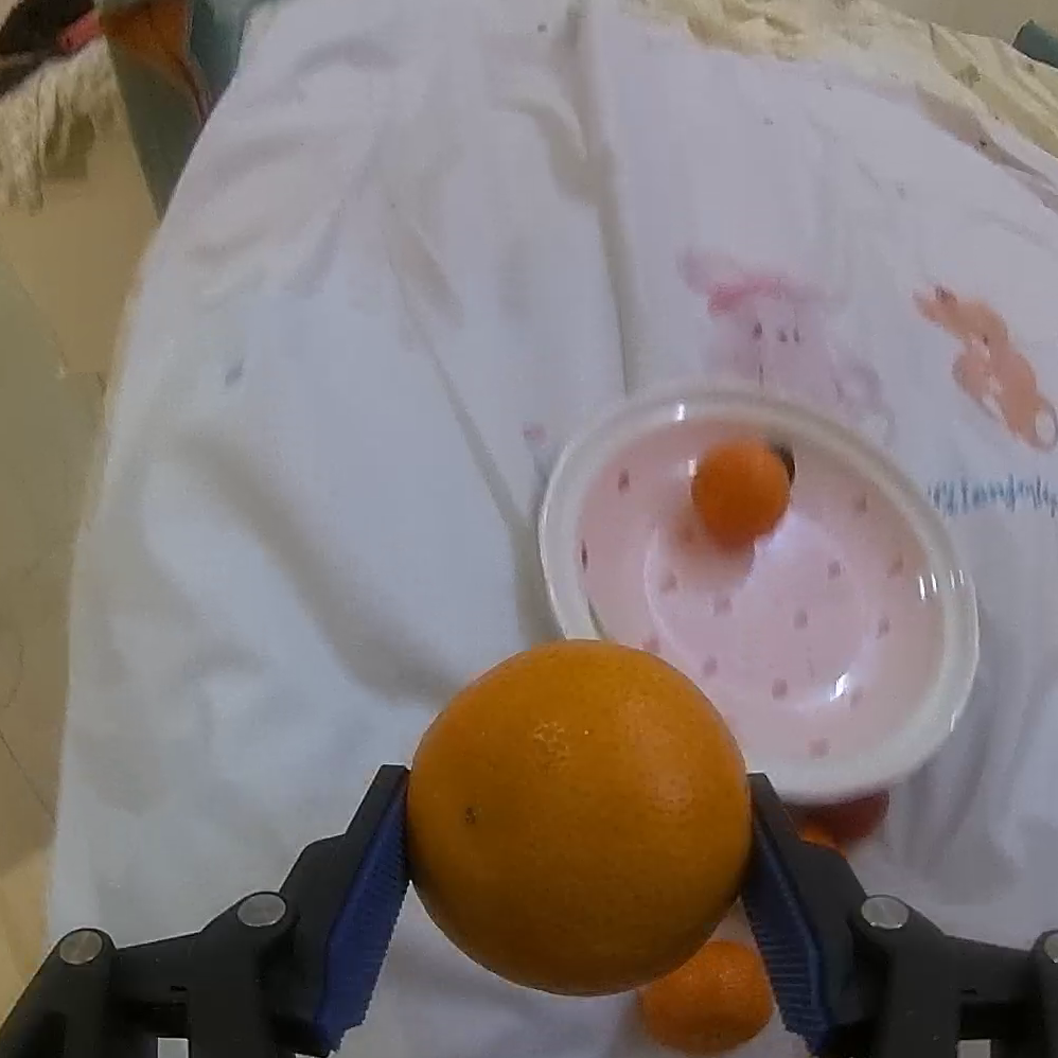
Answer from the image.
What gripper opening do I need for the big orange at (x=576, y=792)? Use millimeters.
~57 mm
Give an estimate of the distance between the white cloth at (x=452, y=218) and the big orange at (x=576, y=792). Use millimeters.
~355 mm
Is the white cloth nearer to the camera than the big orange at (x=576, y=792), or the other way round?
the big orange
